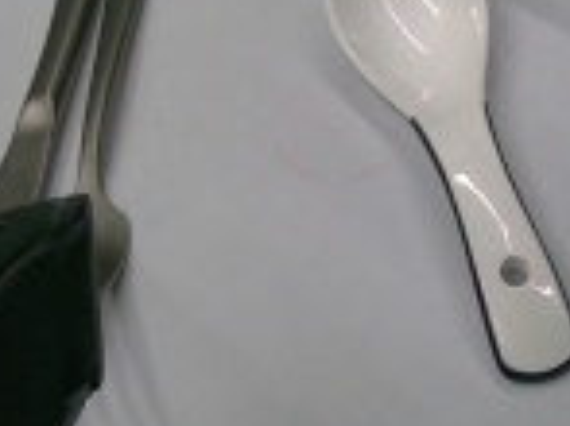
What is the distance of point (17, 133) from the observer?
237 millimetres

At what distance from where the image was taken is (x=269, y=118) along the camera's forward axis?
225 millimetres

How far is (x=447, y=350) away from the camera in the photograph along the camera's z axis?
0.170 metres

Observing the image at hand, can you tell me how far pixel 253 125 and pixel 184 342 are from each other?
6.5 centimetres

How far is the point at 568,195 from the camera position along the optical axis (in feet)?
0.614

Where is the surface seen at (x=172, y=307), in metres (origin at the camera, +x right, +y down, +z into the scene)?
(-0.024, 0.021, 0.193)

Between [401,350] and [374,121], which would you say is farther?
[374,121]

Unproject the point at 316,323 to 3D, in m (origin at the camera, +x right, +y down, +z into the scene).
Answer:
(0.007, 0.023, 0.182)

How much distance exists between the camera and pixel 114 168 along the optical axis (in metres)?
0.225

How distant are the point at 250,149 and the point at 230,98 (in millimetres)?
21

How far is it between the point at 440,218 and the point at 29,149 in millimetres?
111

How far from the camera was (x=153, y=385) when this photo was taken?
182mm

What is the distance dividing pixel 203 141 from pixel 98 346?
0.448ft

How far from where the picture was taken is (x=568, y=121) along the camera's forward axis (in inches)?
7.92

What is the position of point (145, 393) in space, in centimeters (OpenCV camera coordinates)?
(-2.8, 3.7, 18.1)

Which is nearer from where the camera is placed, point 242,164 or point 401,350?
point 401,350

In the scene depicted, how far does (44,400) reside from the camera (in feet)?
0.271

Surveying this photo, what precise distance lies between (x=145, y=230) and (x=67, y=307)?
4.90 inches

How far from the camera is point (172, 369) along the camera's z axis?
0.600 ft
